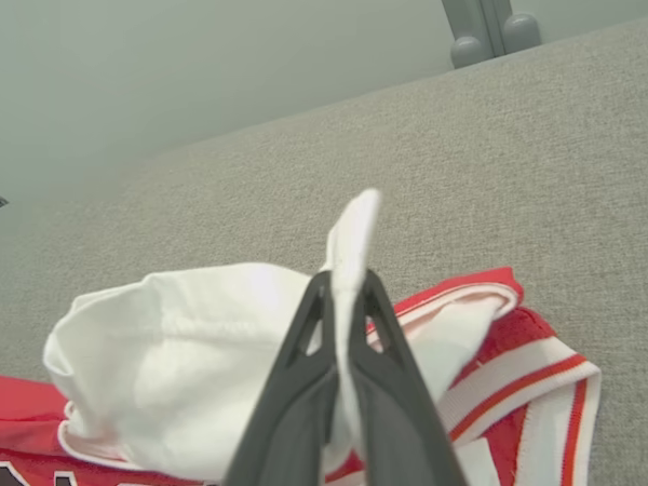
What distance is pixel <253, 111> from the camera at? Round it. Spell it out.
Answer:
seventy-four centimetres
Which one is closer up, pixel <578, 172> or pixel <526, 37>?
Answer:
pixel <578, 172>
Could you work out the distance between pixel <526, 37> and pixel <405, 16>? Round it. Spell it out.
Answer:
fourteen centimetres
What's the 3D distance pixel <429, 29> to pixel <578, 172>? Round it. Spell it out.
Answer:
forty-two centimetres
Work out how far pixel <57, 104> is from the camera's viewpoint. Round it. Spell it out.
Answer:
seventy-nine centimetres
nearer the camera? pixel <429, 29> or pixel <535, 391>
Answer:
pixel <535, 391>
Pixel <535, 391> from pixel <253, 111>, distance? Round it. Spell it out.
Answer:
sixty-three centimetres
